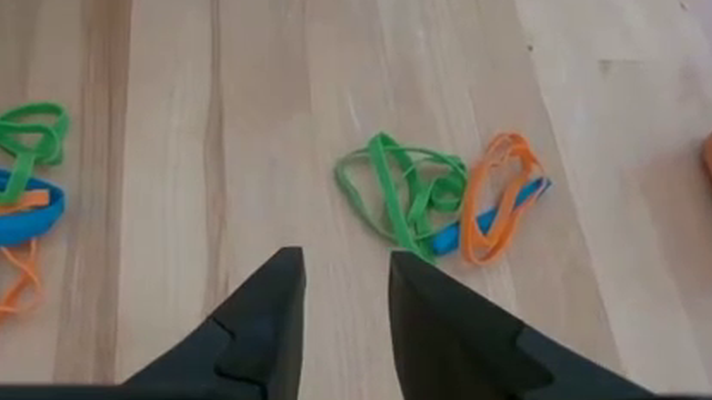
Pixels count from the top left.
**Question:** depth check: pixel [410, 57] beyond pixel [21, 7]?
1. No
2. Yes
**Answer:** 2

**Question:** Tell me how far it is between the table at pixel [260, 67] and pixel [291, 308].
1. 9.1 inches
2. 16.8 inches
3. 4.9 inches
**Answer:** 1

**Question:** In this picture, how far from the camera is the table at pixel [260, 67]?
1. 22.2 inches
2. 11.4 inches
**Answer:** 2

